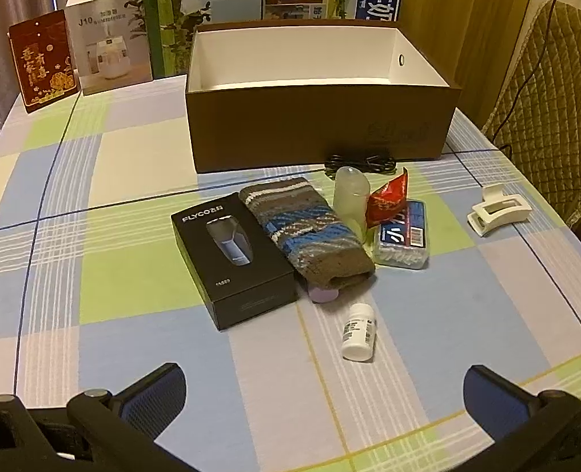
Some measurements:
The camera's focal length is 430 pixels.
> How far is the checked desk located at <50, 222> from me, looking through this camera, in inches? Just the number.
18.9
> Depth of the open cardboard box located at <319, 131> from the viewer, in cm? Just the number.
52.2
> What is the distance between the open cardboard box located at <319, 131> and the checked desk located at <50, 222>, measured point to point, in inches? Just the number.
14.2
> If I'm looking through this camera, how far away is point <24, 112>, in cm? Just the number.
65.8
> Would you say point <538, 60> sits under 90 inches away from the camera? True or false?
True
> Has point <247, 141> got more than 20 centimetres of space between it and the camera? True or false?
True
